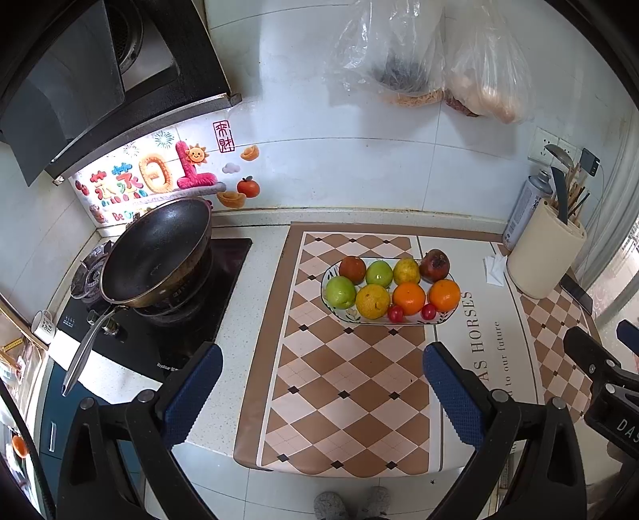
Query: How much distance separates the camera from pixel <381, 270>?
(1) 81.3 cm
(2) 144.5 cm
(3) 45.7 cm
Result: 3
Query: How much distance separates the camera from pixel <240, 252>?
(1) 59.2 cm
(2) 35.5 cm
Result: 1
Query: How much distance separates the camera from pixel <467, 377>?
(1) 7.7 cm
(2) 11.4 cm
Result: 1
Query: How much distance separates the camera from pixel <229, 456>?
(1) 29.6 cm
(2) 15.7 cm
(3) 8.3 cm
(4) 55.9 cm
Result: 1
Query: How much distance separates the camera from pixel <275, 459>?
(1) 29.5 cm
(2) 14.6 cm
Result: 1
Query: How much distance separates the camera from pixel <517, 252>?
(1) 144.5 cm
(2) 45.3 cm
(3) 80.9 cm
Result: 2
